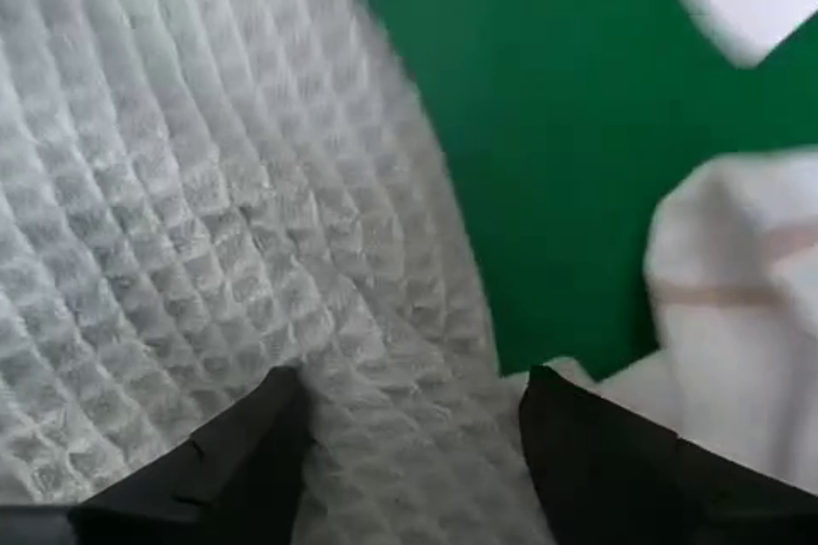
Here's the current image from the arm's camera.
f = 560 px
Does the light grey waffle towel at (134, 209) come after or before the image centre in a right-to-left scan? after
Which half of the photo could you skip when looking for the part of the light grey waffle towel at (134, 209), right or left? right
